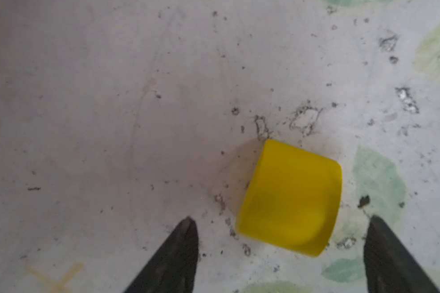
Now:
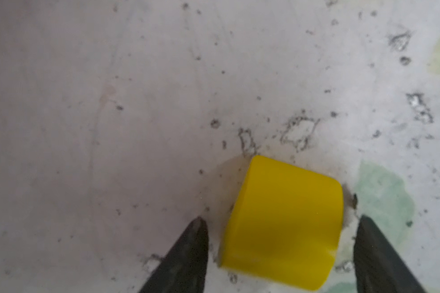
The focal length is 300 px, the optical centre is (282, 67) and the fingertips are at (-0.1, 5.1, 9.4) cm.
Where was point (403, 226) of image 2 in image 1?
[396, 207]
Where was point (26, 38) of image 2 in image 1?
[88, 39]
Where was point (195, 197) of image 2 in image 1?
[216, 175]
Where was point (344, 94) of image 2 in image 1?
[343, 87]
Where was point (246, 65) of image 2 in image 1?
[262, 62]
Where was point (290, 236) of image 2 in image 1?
[296, 212]
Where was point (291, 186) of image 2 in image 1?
[298, 164]
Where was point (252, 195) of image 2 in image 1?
[264, 176]
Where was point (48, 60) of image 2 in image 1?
[104, 56]
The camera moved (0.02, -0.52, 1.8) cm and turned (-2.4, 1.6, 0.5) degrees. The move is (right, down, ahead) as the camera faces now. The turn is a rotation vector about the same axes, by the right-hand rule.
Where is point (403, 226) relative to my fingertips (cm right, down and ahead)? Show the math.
Match in image 1: (396, 207)
Lens distortion: small
Corrected for the turn = (396, 207) rotated by (2.4, -1.6, -0.5) degrees = (386, 190)
Disparity in y = 190 - 226 = -36 px
Pixels from centre = 190 - 67 = 123 px
Depth = (focal length * move down - pixels from centre * move ahead) / disparity = (300 * (-0.52) - 123 * 1.8) / (-36) = (-156 - 221.4) / (-36) = -377.4 / (-36) = 10.5 cm
Right of the camera: about 4.2 cm
Down from the camera: about 5.2 cm
Offset = (right, down, depth) - fingertips = (4.2, 5.2, 10.5) - (-0.1, 5.1, 9.4) = (4.3, 0.1, 1.1) cm
Is that point where the fingertips would close? maybe
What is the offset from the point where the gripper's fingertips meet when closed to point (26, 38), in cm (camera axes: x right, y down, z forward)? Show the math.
Match in image 1: (88, 39)
Lens distortion: small
Corrected for the turn = (88, 39) rotated by (2.4, -1.6, -0.5) degrees = (75, 27)
Disparity in x = 75 - 26 = 49 px
Pixels from centre = 75 - 282 = -207 px
Depth = (focal length * move right - pixels from centre * move ahead) / disparity = (300 * 0.02 - (-207) * 1.8) / 49 = (6 - (-372.6)) / 49 = 378.6 / 49 = 7.7 cm
Right of the camera = (x - centre x) * depth / focal length = (26 - 282) * 7.7 / 300 = -6.6 cm
Down from the camera = (y - centre y) * depth / focal length = (38 - 67) * 7.7 / 300 = -0.7 cm
Offset = (right, down, depth) - fingertips = (-6.6, -0.7, 7.7) - (-0.1, 5.1, 9.4) = (-6.5, -5.8, -1.7) cm
Is that point where the fingertips would close? no
